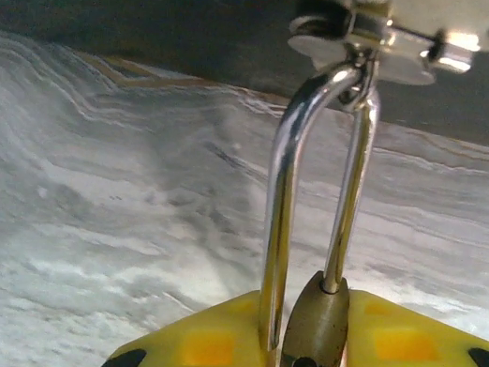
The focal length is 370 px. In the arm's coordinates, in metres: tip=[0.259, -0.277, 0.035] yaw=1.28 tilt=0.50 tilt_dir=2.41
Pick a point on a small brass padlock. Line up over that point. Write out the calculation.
Small brass padlock: pixel (315, 322)
Spot straight below the gripper: (303, 312)
Offset right in the picture ≈ -0.002 m
Offset up in the picture ≈ 0.006 m, ignoring height (the point only appears below the landing spot because of the viewpoint)
Picture right, in the arm's axes = (cos(yaw), sin(yaw)) = (cos(1.28), sin(1.28)) = (0.287, 0.958)
Picture up, in the arm's axes = (-sin(yaw), cos(yaw)) = (-0.958, 0.287)
Move = offset right · picture right + offset up · picture up = -0.002 · (0.287, 0.958) + 0.006 · (-0.958, 0.287) = (-0.006, 0.000) m
New position = tip + move = (0.259, -0.277) + (-0.006, 0.000) = (0.253, -0.277) m
Length of the move = √((-0.006)² + 0.000²) = 0.006 m
Lined up already (within 0.02 m)? 0.006 < 0.02, so yes
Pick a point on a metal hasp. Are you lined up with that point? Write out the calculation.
Metal hasp: pixel (444, 14)
Spot straight below the gripper: (303, 312)
Offset right in the picture ≈ 0.003 m
Offset up in the picture ≈ 0.052 m
Picture right, in the arm's axes = (cos(yaw), sin(yaw)) = (cos(1.28), sin(1.28)) = (0.287, 0.958)
Picture up, in the arm's axes = (-sin(yaw), cos(yaw)) = (-0.958, 0.287)
Move = offset right · picture right + offset up · picture up = 0.003 · (0.287, 0.958) + 0.052 · (-0.958, 0.287) = (-0.049, 0.018) m
New position = tip + move = (0.259, -0.277) + (-0.049, 0.018) = (0.210, -0.259) m
Length of the move = √((-0.049)² + 0.018²) = 0.052 m
Lined up (within 0.02 m)? 0.052 ≥ 0.02, so no
